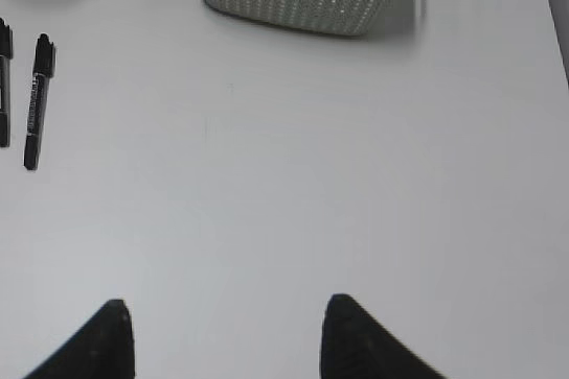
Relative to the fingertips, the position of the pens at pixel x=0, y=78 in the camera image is higher.
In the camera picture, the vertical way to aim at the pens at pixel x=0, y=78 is up.
